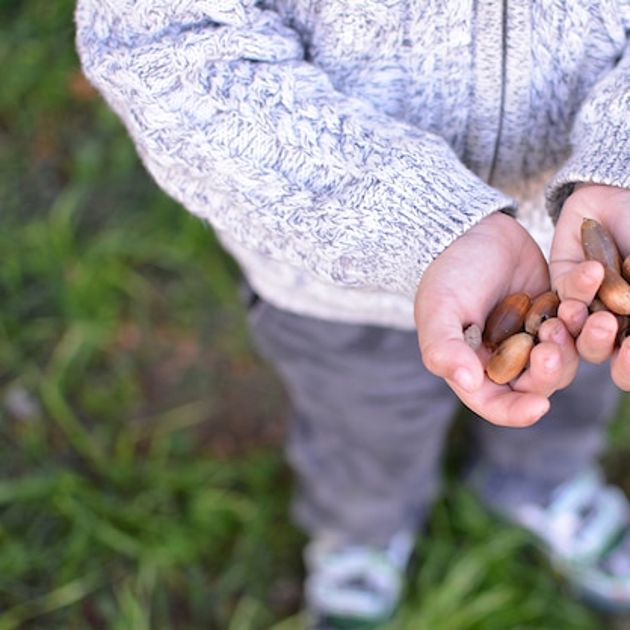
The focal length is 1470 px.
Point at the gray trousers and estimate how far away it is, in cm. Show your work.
Pixel: (401, 425)
Edges: (292, 410), (597, 452)
Size in pixels = sqrt((597 - 292)^2 + (452 - 410)^2) = 308 px
Physical size ≈ 20.1 cm
Distance from the camera = focal length * physical size / size in pixels = 1470 * 20.1 / 308 = 95.9 cm
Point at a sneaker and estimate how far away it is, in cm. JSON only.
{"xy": [596, 543], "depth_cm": 108.5}
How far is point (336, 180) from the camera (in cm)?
68.9
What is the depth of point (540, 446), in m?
1.05
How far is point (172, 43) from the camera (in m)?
0.67
